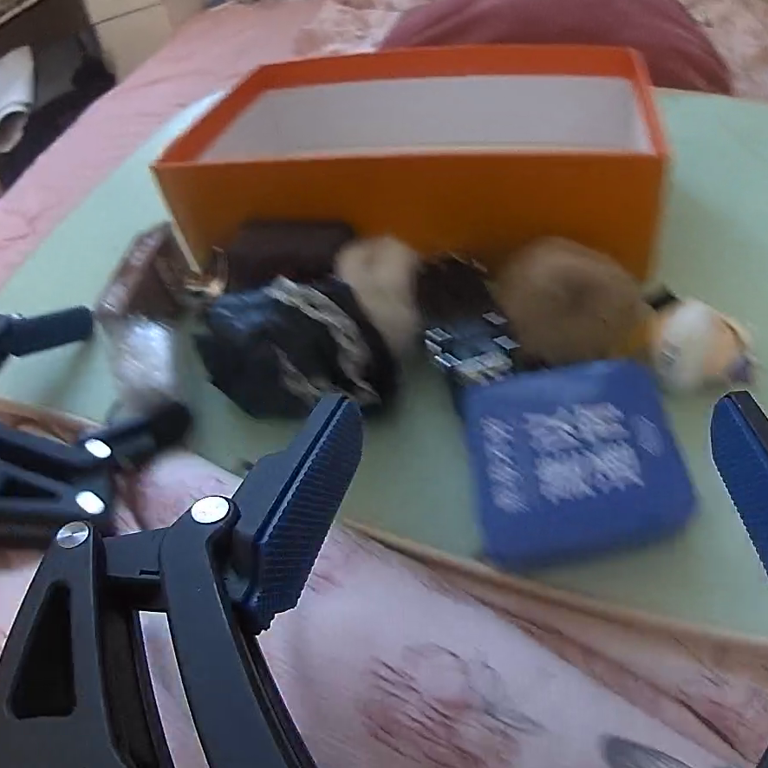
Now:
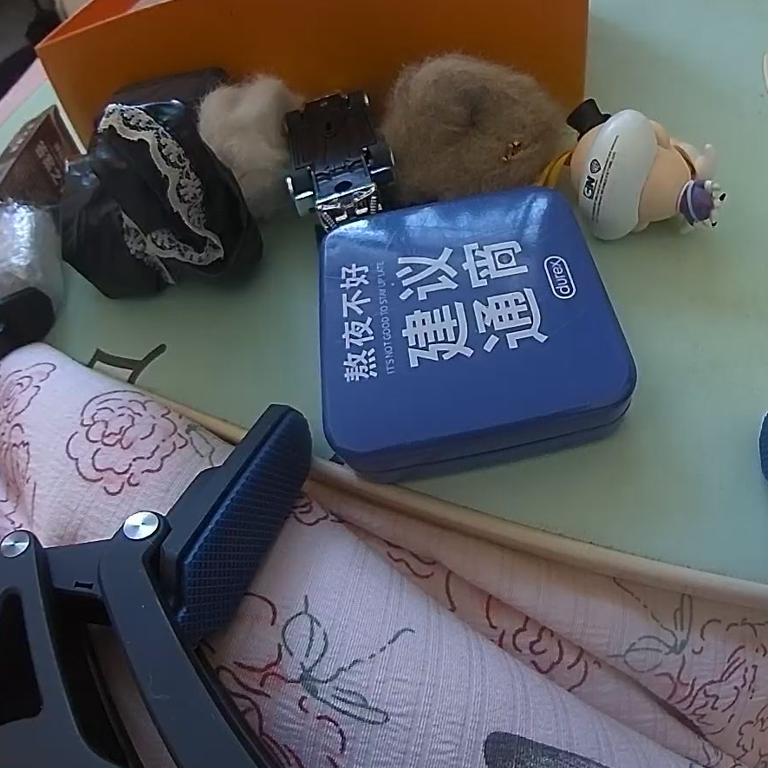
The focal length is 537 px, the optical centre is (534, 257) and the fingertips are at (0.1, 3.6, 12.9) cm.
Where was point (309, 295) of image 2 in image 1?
[444, 427]
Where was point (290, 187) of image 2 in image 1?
[429, 347]
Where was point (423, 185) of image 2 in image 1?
[536, 350]
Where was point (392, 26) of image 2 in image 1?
[495, 198]
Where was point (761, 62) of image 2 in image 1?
out of view
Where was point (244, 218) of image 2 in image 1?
[387, 367]
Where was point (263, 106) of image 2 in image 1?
[396, 271]
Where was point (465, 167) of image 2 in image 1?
[568, 338]
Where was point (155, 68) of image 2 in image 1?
[280, 211]
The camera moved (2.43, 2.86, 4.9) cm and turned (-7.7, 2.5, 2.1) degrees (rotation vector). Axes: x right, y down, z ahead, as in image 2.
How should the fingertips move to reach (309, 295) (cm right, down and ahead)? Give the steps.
Same point in image 1: (444, 427)
Lens distortion: small
With the camera's turn undone = (444, 427) rotated by (7.7, -2.5, -2.1) degrees = (428, 355)
Disparity in x = 428 - 309 = 119 px
Pixels from centre = 428 - 534 = -106 px
Depth = (focal length * move right - pixels from centre * move ahead) / disparity = (537 * 2.43 - (-106) * 4.9) / 119 = (1304.91 - (-519.4)) / 119 = 1824.31 / 119 = 15.3 cm
Right of the camera ~ -6.8 cm
Down from the camera ~ 1.1 cm
From the fingertips = (right, down, depth) - fingertips = (-6.8, 1.1, 15.3) - (0.1, 3.6, 12.9) = (-6.9, -2.5, 2.4) cm
Between the fingers? no
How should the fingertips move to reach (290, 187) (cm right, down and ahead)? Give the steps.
Same point in image 1: (429, 347)
Lens distortion: too large to triangulate
Depth ~ 13.8 cm
Right of the camera ~ -6.8 cm
Down from the camera ~ -2.0 cm
From the fingertips = (right, down, depth) - fingertips = (-6.8, -2.0, 13.8) - (0.1, 3.6, 12.9) = (-6.9, -5.6, 0.9) cm
Between the fingers? no
